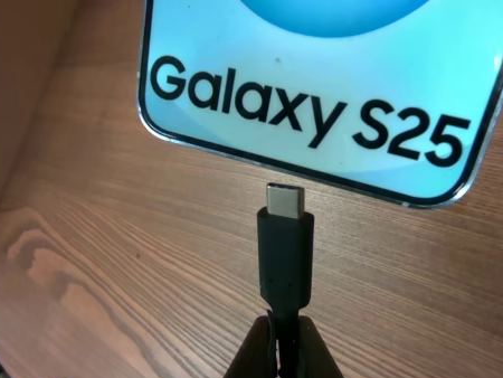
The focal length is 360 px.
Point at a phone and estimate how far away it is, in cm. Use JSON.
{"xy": [341, 91], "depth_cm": 6.6}
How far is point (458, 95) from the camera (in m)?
0.061
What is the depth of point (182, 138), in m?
0.076
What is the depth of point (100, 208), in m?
0.535
